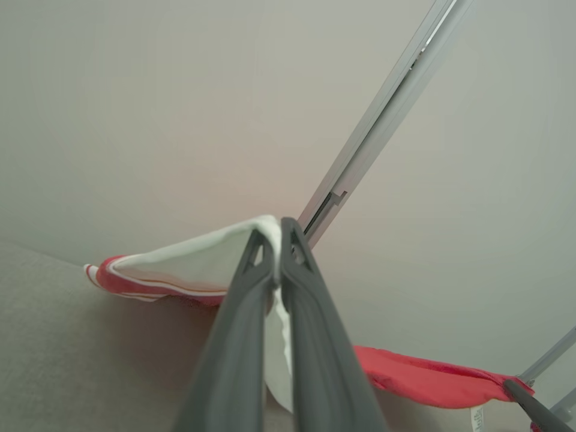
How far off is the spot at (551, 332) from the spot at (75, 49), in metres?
approx 1.46 m
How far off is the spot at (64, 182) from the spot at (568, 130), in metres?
approx 1.05 m
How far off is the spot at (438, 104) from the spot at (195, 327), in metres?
approx 0.58 m
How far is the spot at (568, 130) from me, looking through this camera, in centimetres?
It's roughly 64 cm from the lens.
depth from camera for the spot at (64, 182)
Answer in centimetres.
49 cm or so.
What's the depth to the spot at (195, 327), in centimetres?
I'd estimate 31 cm.
